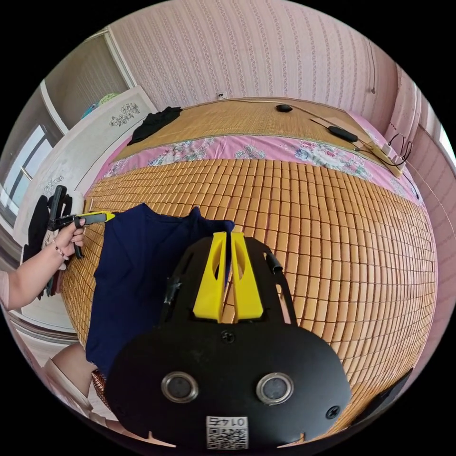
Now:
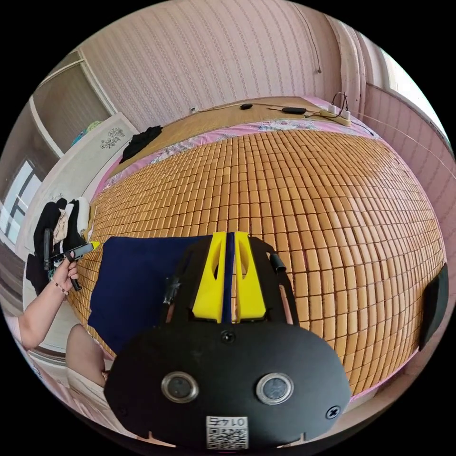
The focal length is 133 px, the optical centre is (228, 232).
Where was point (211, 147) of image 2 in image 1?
[227, 166]
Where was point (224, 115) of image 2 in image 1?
[255, 114]
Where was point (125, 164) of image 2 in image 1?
[131, 149]
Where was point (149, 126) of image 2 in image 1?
[169, 105]
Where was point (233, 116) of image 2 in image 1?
[265, 118]
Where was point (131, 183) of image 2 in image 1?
[127, 187]
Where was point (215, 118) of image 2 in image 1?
[242, 115]
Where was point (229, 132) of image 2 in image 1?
[255, 147]
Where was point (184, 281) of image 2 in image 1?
on the gripper
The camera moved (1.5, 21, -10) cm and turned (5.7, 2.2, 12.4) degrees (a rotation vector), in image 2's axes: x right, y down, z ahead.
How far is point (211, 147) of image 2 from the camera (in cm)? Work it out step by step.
Match in image 1: (227, 166)
Lens distortion: too large to triangulate
Depth by eye ≈ 49.5 cm
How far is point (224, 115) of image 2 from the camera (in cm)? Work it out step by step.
Match in image 1: (255, 114)
Lens distortion: too large to triangulate
Depth by eye ≈ 74.3 cm
